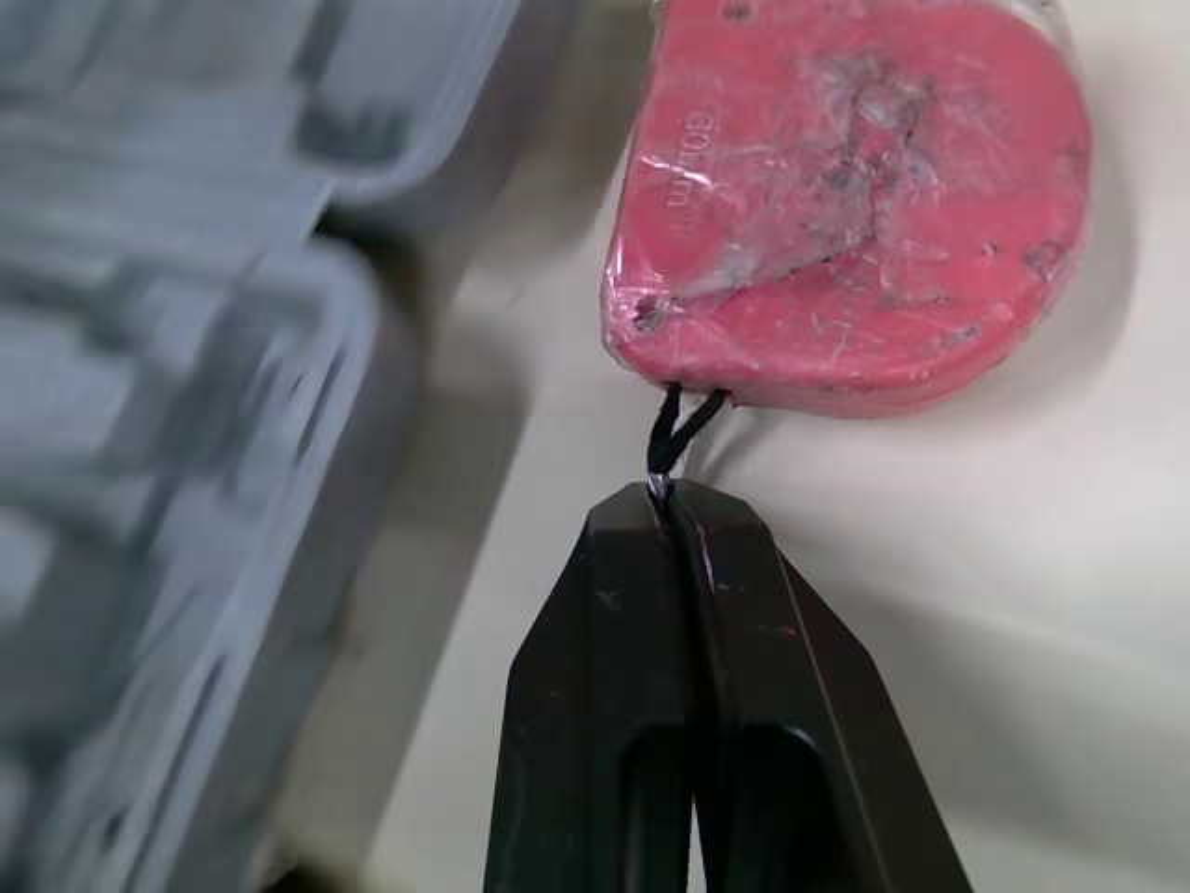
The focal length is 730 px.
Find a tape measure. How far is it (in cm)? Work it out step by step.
Position in the image: (856, 224)
Edge pixels: (624, 173), (1084, 229)
Apparent size = sqrt((1084 - 624)^2 + (229 - 173)^2) = 463 px
Actual size: about 5.5 cm
Depth = focal length * actual size / apparent size = 730 * 5.5 / 463 = 8.7 cm
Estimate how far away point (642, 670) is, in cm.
6.1
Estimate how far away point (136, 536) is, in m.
0.115
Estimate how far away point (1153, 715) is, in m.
0.084
